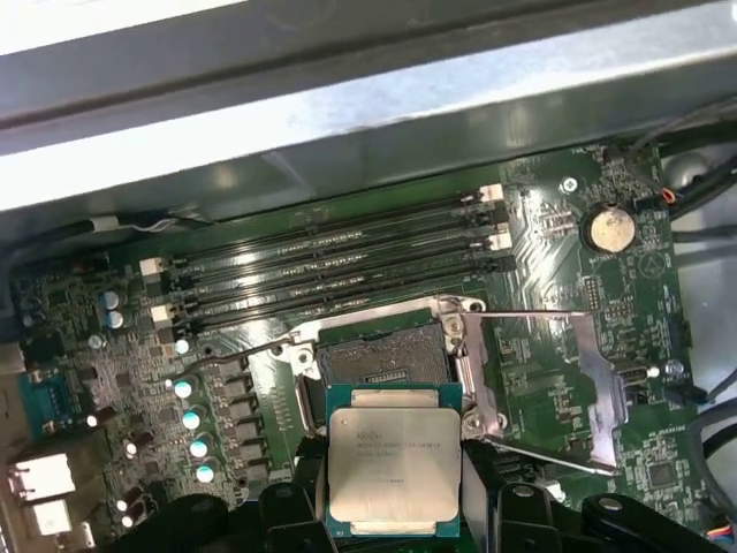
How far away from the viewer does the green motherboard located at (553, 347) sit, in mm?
216
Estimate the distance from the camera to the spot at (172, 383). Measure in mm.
216
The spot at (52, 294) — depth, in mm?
213
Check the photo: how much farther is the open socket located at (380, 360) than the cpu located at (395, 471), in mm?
69
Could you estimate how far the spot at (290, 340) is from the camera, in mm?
211
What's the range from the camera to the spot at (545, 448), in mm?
220
